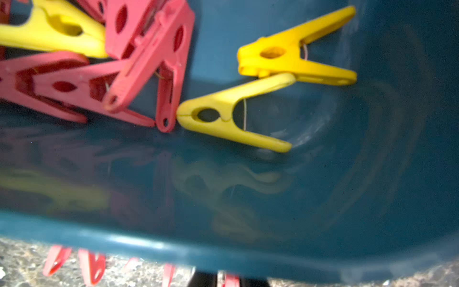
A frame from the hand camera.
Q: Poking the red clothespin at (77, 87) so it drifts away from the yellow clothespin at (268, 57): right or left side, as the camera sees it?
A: right
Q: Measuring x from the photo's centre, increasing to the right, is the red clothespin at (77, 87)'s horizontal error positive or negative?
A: negative
